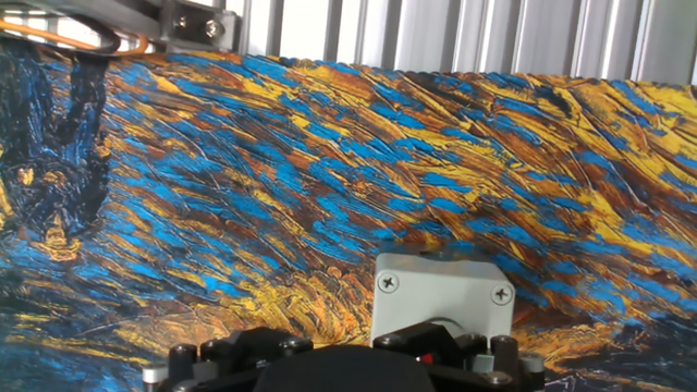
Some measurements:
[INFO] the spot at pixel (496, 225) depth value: 34 cm
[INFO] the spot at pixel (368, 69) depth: 33 cm
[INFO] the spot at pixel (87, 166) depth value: 36 cm
